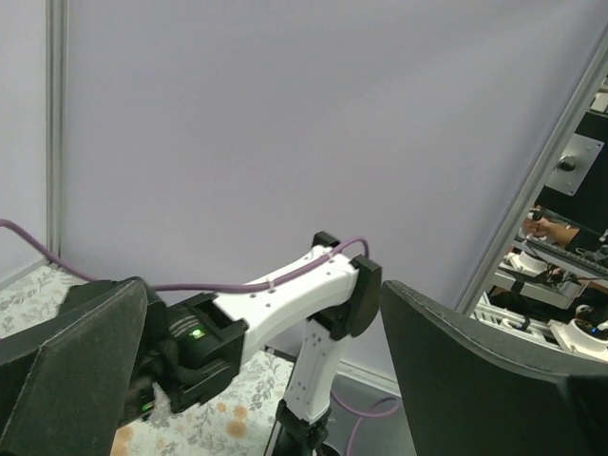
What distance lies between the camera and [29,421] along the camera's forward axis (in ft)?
0.234

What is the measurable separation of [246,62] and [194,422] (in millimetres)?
706

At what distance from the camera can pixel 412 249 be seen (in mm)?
891

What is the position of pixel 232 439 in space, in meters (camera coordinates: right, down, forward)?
(-0.134, 0.392, 0.741)

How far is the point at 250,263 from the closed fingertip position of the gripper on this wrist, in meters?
0.844

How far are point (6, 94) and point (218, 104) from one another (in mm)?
442

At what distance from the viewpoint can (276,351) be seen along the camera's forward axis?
1014 millimetres

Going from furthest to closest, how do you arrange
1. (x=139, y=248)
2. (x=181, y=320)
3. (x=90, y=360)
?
1. (x=139, y=248)
2. (x=181, y=320)
3. (x=90, y=360)

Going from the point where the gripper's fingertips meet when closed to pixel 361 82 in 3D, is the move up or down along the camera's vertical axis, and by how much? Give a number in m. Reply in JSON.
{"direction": "up", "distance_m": 0.296}

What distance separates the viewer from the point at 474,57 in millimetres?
740

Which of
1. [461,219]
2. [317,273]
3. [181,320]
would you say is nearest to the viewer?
[181,320]

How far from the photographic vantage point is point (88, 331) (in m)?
0.095

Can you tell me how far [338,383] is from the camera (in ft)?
3.126

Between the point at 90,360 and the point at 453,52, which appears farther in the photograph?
the point at 453,52

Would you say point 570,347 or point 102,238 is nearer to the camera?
point 102,238

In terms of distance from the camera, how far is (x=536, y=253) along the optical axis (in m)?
0.951

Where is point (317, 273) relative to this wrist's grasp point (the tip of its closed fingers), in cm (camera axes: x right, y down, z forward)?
(2.9, 3.0, 30.7)

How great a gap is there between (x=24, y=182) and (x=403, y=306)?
106.1 cm

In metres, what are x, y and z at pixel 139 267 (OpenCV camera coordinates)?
(-0.439, 0.105, 1.053)

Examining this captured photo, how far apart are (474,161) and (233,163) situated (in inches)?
19.24

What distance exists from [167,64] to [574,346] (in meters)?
1.428

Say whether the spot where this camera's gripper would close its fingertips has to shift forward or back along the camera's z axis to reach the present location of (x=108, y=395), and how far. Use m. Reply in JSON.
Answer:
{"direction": "back", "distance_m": 0.040}

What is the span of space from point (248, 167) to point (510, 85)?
51.9 cm

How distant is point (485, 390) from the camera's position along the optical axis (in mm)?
81

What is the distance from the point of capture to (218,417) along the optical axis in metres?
0.772

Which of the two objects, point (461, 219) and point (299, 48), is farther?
point (461, 219)

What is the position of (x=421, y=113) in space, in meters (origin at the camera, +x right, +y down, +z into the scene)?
(0.219, -0.215, 0.789)
